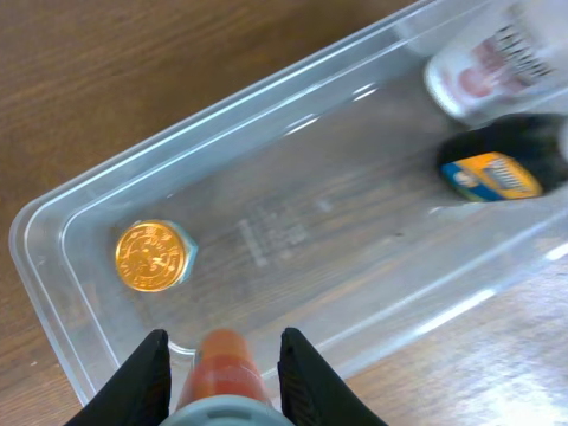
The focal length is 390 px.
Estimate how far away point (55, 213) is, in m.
0.18
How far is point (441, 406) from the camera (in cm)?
26.3
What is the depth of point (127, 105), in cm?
27.7
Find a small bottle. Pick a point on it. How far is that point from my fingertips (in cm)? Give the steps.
Where the fingertips would meet: at (225, 349), depth ≈ 9.5 cm
Small bottle: at (508, 160), depth ≈ 21.0 cm
Ahead = object depth - fingertip depth = 21.0 - 9.5 = 11.5 cm
Right of the fingertips ≈ 15.5 cm
Down from the fingertips ≈ -6.3 cm
Straight-line distance = √(ahead² + right² + down²) = √(11.5² + 15.5² + (-6.3)²) = 20.3 cm
